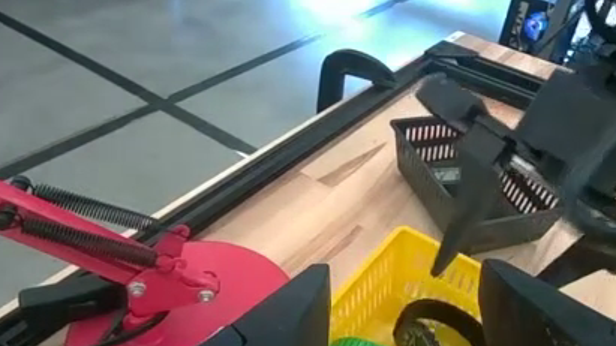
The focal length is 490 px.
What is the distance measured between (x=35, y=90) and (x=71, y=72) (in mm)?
199

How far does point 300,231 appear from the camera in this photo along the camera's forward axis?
0.418 m

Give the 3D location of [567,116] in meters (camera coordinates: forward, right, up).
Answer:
(0.201, 0.113, 0.025)

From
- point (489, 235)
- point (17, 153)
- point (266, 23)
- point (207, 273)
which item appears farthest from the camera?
point (266, 23)

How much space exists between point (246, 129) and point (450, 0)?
224.0 cm

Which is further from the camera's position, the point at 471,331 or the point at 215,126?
the point at 215,126

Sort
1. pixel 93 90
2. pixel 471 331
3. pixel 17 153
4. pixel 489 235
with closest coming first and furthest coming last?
pixel 471 331 → pixel 489 235 → pixel 17 153 → pixel 93 90

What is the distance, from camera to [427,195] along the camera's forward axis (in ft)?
1.413

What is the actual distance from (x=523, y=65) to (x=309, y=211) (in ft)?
1.545

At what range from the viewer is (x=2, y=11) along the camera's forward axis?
115.88 inches

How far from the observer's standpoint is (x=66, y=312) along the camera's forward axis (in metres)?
0.300

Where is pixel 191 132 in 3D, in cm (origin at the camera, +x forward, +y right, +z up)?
(206.4, -46.9, 16.2)

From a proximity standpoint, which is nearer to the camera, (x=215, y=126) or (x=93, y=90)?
(x=215, y=126)

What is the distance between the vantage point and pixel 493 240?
0.387 metres

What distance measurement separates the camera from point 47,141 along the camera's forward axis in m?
1.979

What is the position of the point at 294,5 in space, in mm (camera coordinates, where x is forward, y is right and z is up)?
(3311, -77, 1112)

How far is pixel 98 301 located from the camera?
30.0 centimetres

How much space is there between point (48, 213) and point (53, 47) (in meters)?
2.730

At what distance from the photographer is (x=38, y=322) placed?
0.980ft

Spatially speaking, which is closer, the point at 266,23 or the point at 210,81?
the point at 210,81

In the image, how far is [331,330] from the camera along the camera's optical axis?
0.298m

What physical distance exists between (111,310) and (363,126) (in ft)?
1.108

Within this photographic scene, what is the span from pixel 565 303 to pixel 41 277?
159.6 centimetres
